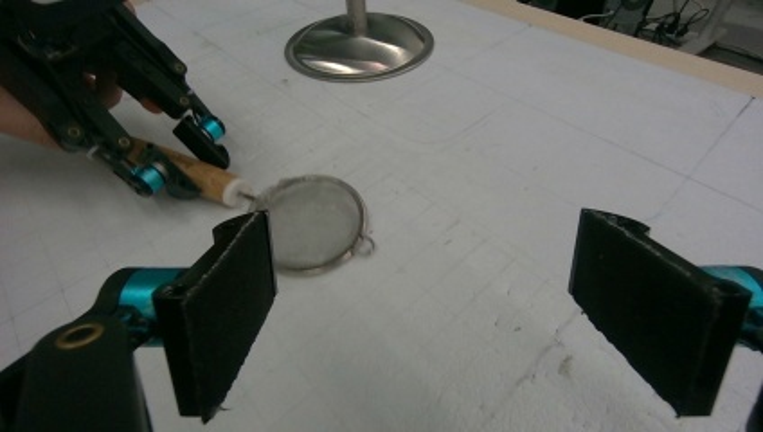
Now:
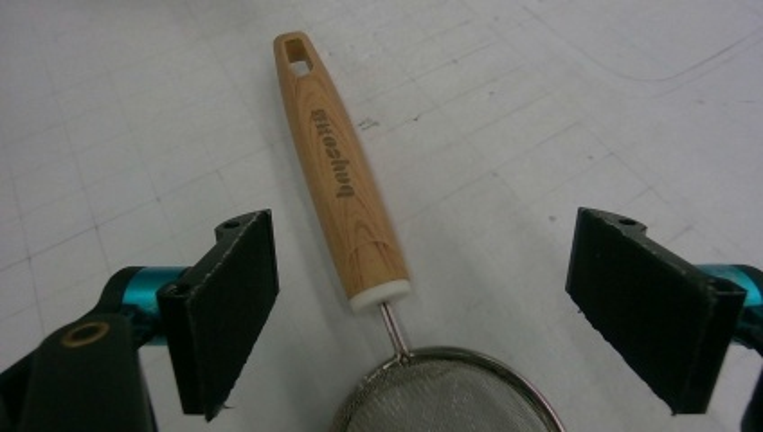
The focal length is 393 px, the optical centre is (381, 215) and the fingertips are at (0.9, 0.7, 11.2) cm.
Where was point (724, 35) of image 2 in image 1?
[483, 109]
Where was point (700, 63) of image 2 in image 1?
[468, 127]
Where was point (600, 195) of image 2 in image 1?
[402, 213]
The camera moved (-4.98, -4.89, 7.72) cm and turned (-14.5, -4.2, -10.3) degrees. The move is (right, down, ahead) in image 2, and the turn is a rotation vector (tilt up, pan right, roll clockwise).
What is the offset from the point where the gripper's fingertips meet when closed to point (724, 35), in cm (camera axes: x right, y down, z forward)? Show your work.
Match in image 1: (483, 109)
Lens distortion: small
Without the rotation = (483, 109) rotated by (14.5, 4.2, 10.3) degrees = (556, 15)
Parallax in x = 556 − 724 = -168 px
Pixels from centre = 556 − 381 = 175 px
Depth = (focal length × move right − pixels from centre × move ahead) ÷ parallax = (393 × (-4.98) − 175 × 7.72) ÷ (-168) = (-1957.14 − 1351) ÷ (-168) = -3308.14 ÷ (-168) = 19.7 cm
Right of the camera ≈ 17.4 cm
Down from the camera ≈ -9.1 cm
Offset = (right, down, depth) − fingertips = (17.4, -9.1, 19.7) − (0.9, 0.7, 11.2) = (16.5, -9.8, 8.5) cm
If I closed now, would that point be between the fingertips? no
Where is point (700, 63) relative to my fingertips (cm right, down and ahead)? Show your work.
Match in image 1: (468, 127)
Lens distortion: small
Without the rotation = (468, 127) rotated by (14.5, 4.2, 10.3) degrees = (534, 34)
Parallax in x = 534 − 700 = -166 px
Pixels from centre = 534 − 381 = 153 px
Depth = (focal length × move right − pixels from centre × move ahead) ÷ parallax = (393 × (-4.98) − 153 × 7.72) ÷ (-166) = (-1957.14 − 1181.16) ÷ (-166) = -3138.3 ÷ (-166) = 18.9 cm
Right of the camera ≈ 15.6 cm
Down from the camera ≈ -7.4 cm
Offset = (right, down, depth) − fingertips = (15.6, -7.4, 18.9) − (0.9, 0.7, 11.2) = (14.7, -8.1, 7.7) cm
If I closed now, would that point be between the fingertips? no
